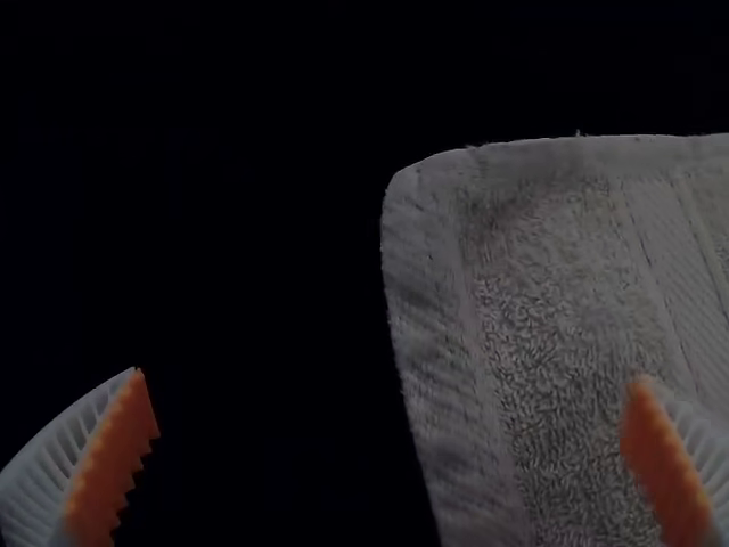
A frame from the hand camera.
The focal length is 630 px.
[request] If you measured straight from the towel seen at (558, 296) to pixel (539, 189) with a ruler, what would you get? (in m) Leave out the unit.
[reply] 0.028
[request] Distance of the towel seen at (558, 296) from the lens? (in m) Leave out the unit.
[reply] 0.138
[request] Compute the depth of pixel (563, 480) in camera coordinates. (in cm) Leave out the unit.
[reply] 12.1
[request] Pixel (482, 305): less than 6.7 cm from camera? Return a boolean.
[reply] false
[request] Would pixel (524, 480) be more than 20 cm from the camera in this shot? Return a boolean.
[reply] false
